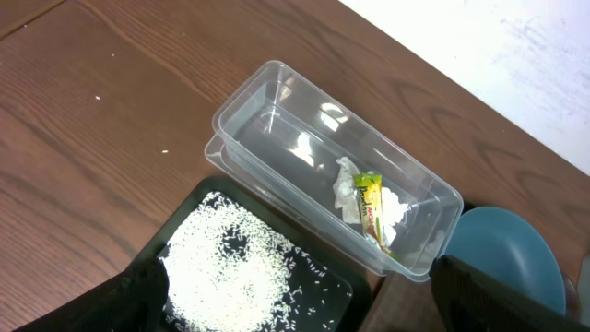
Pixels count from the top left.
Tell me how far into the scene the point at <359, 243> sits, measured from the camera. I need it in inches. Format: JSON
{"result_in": 15.0}
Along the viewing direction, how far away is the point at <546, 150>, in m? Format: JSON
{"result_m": 0.594}
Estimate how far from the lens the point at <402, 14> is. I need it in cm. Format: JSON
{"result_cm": 56.1}
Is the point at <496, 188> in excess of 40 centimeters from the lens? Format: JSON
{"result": true}
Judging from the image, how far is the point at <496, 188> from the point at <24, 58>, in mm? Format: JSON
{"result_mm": 794}
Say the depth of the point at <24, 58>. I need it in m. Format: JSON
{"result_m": 0.437}
